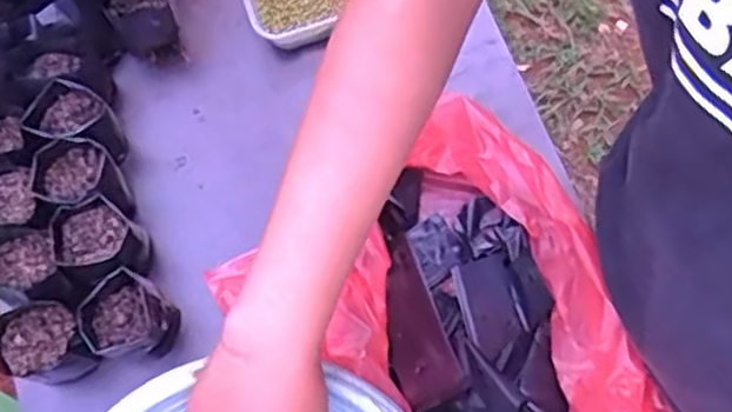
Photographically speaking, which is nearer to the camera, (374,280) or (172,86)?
(374,280)

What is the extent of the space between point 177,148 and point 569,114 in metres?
0.966

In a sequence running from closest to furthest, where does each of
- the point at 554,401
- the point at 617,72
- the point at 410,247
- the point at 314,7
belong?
the point at 554,401
the point at 410,247
the point at 314,7
the point at 617,72

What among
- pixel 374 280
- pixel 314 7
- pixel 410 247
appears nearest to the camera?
pixel 374 280

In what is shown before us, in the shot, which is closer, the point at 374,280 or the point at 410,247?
the point at 374,280

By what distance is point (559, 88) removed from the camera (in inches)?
60.00

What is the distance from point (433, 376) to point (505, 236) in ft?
0.430

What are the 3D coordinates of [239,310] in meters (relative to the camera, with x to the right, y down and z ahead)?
(-0.069, 0.057, 0.442)

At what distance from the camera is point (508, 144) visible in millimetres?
647

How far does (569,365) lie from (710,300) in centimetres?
20.4

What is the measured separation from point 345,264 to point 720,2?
0.234 meters

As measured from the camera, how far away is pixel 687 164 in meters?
0.368

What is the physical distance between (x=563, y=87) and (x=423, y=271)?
954 mm

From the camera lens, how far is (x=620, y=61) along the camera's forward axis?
1510 millimetres

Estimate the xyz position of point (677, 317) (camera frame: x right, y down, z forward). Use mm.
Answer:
(171, 61, 435)

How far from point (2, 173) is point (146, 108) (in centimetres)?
14.0

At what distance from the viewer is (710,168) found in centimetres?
35.1

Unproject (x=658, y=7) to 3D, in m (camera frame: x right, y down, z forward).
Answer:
(0.129, -0.087, 0.348)

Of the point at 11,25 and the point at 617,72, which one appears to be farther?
the point at 617,72

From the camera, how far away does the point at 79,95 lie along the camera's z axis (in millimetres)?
696

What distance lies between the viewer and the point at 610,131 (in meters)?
1.486

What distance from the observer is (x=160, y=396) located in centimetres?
50.7

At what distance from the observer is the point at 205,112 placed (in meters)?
0.742
